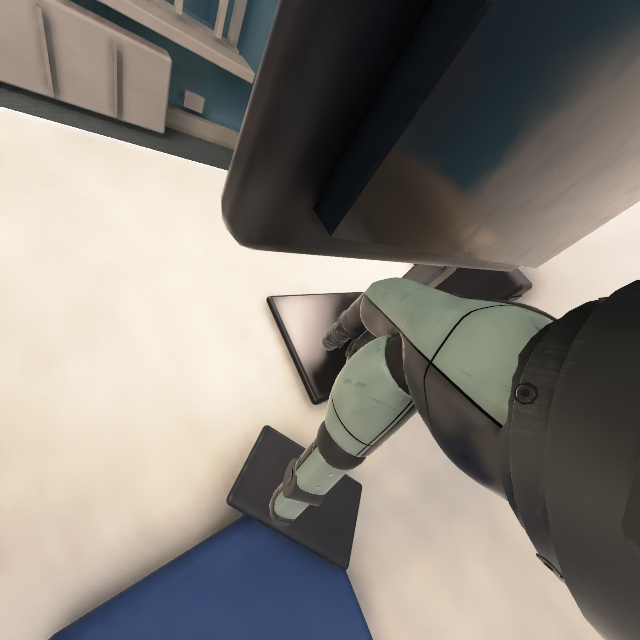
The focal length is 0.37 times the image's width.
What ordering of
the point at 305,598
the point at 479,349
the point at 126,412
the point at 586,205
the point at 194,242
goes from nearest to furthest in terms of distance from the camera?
the point at 479,349 < the point at 305,598 < the point at 126,412 < the point at 586,205 < the point at 194,242

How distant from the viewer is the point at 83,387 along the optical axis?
0.858 feet

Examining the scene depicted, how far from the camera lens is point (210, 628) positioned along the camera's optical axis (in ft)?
0.633

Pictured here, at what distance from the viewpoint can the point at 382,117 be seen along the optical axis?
0.393 feet

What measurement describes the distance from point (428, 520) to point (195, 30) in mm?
2489

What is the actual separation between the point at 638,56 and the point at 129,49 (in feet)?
7.168

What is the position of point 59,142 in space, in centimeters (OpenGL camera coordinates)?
(-41.9, 28.5, -41.9)

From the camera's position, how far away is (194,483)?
10.39 inches

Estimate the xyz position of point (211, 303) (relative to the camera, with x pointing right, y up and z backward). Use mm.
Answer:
(-165, 25, -395)

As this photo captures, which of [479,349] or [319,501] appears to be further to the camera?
[319,501]

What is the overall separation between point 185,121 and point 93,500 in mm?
2559

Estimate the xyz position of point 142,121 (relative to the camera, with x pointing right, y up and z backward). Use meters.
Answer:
(-1.142, 1.278, -1.678)

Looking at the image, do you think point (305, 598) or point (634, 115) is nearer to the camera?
point (634, 115)

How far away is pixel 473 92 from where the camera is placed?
11.2cm

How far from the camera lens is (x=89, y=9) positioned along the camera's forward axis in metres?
1.439

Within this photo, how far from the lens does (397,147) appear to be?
0.119 metres

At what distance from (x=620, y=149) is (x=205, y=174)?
2.123 ft

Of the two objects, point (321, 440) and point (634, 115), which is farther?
point (634, 115)

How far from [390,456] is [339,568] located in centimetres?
17.8

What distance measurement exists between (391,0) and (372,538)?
450 mm

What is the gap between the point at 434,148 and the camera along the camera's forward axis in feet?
0.424

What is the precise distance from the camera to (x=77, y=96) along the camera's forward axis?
146.5 cm

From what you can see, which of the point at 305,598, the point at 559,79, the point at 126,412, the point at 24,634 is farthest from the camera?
the point at 126,412
